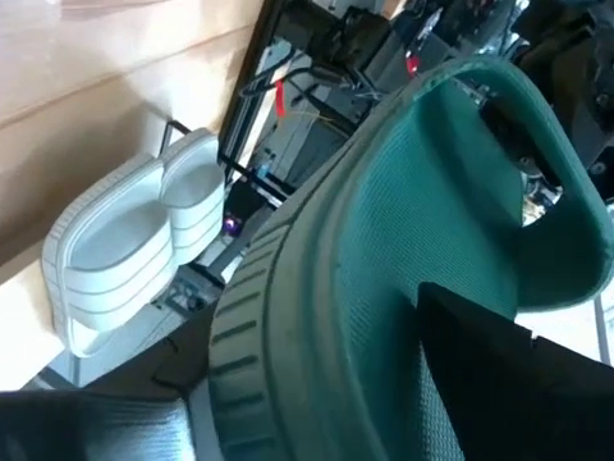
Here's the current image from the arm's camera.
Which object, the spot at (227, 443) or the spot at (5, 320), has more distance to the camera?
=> The spot at (5, 320), I'd say.
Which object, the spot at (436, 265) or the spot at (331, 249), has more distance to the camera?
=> The spot at (436, 265), I'd say.
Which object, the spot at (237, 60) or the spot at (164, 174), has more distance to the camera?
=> The spot at (237, 60), I'd say.
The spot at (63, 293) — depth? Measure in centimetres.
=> Roughly 32.2 cm.
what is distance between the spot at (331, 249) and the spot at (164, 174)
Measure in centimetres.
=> It's about 30.8 cm.
